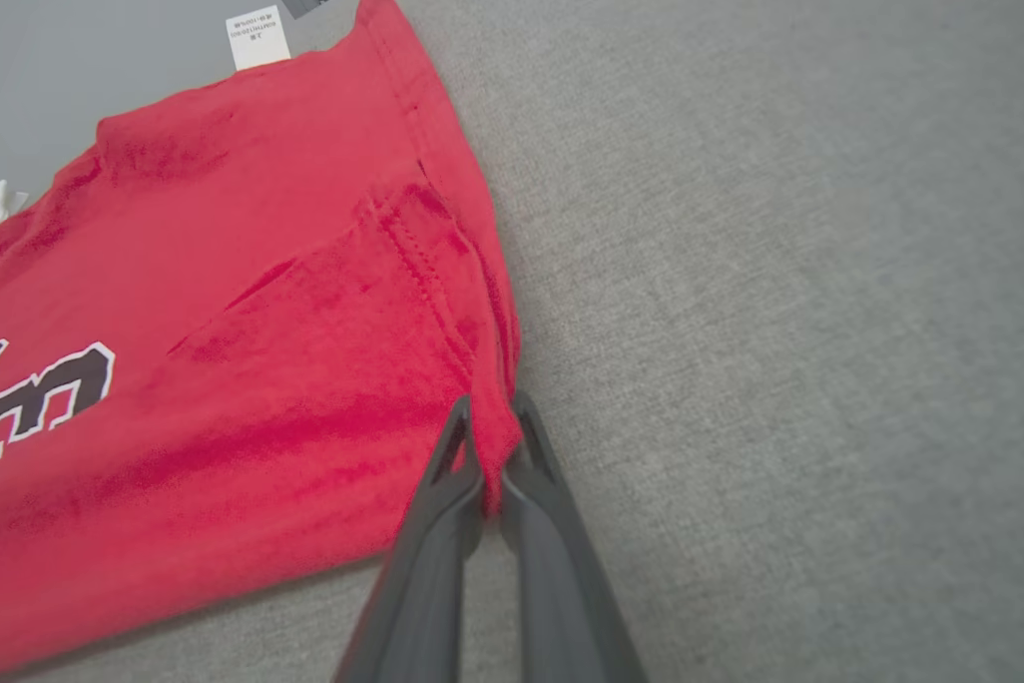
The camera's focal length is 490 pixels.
The small white tag has a depth from the camera of 231mm.
The span of the small white tag from edge to edge is 26mm.
The distance of the jersey at (147, 419) from the small white tag at (257, 40) is about 194mm.
